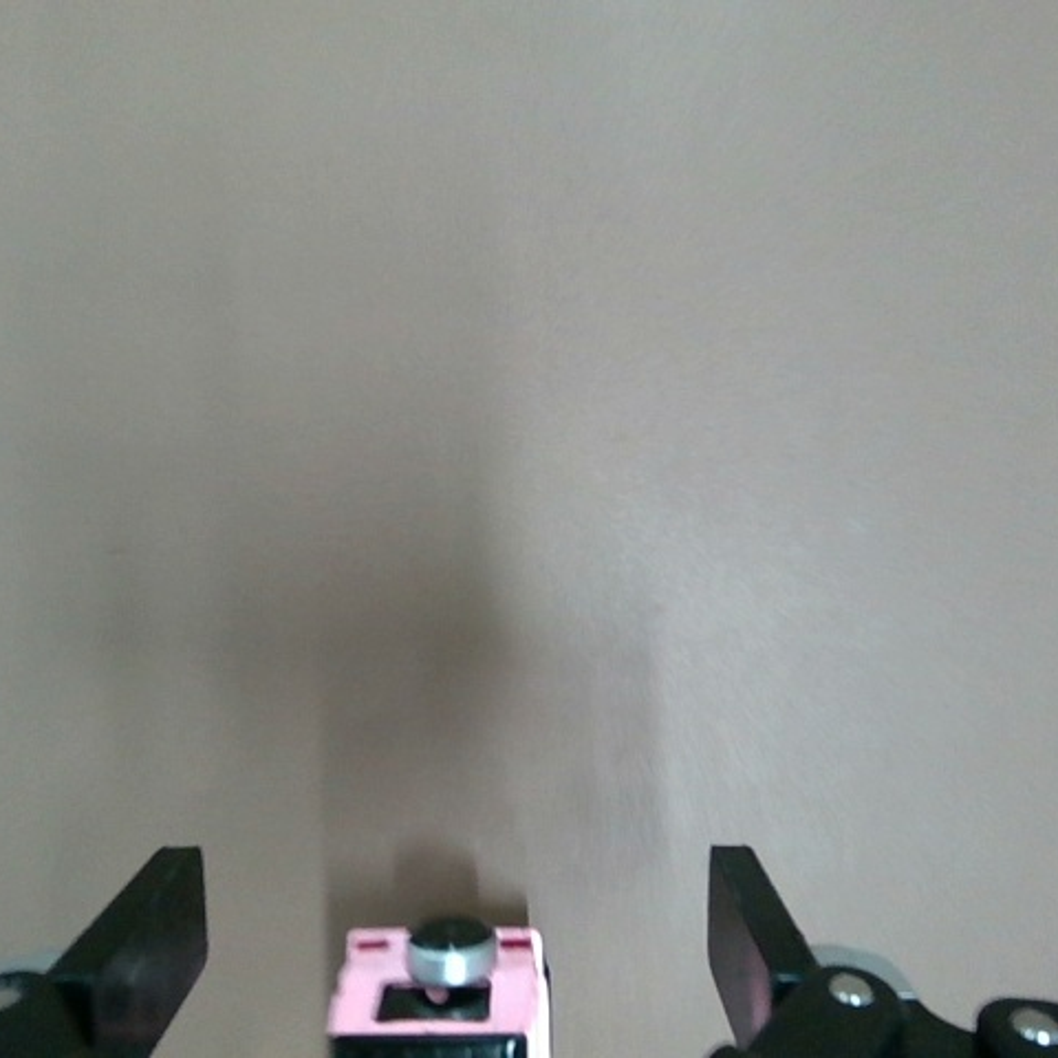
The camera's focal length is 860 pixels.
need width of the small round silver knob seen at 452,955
1.9 centimetres

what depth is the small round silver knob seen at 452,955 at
18.6 centimetres

